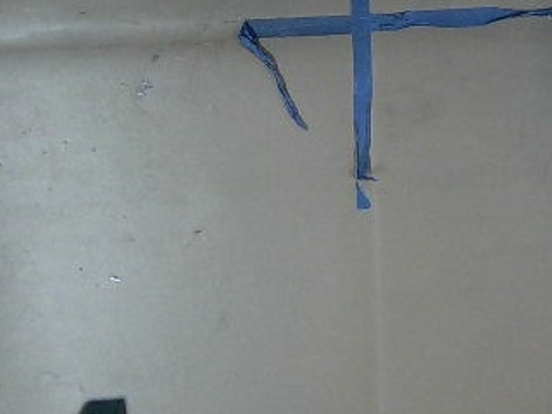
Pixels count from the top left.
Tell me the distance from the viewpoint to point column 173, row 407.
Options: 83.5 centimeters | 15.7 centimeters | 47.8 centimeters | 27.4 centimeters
47.8 centimeters
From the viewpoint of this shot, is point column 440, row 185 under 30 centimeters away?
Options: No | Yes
No
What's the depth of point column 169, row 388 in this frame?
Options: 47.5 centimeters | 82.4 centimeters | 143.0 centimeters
47.5 centimeters
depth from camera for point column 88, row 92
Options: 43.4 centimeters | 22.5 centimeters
43.4 centimeters
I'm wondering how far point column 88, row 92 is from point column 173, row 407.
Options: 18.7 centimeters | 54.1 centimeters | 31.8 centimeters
18.7 centimeters
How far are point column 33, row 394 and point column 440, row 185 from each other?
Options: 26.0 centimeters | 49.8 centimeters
26.0 centimeters
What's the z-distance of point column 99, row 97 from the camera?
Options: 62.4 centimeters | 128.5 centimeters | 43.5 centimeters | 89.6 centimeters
43.5 centimeters
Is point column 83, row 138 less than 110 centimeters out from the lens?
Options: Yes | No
Yes
